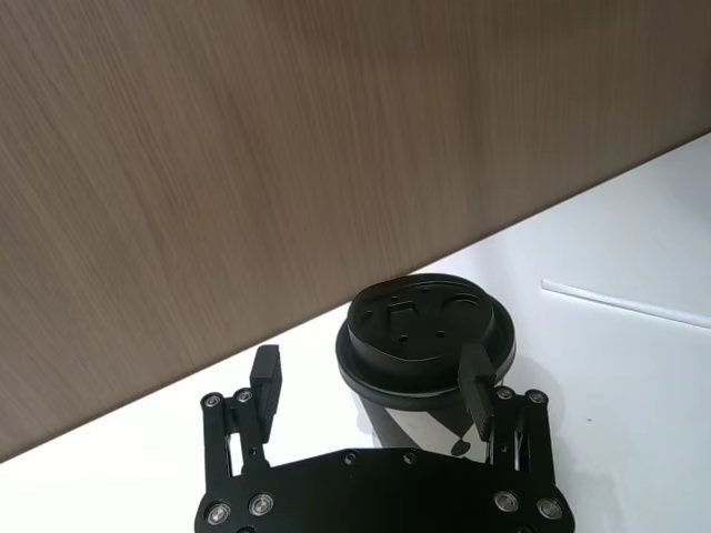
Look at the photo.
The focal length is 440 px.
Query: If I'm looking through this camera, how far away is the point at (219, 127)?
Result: 0.31 meters
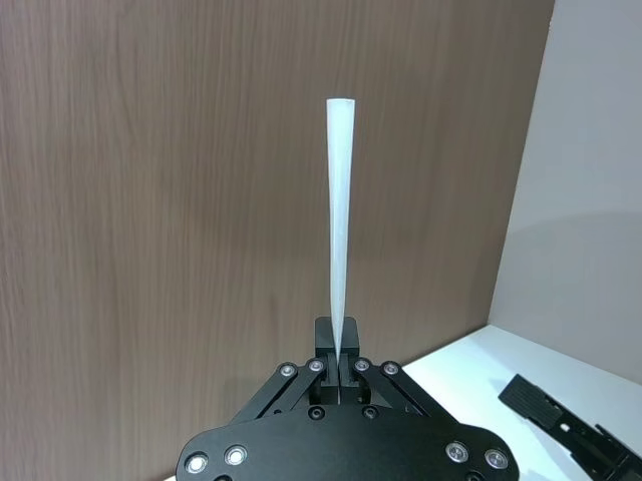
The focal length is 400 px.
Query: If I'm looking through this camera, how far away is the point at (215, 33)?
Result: 0.31 meters
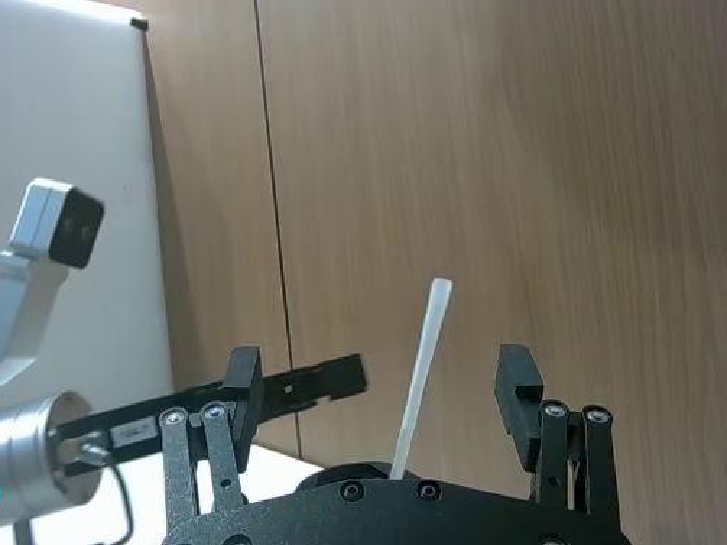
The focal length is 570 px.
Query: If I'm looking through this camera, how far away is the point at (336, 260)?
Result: 0.59 meters
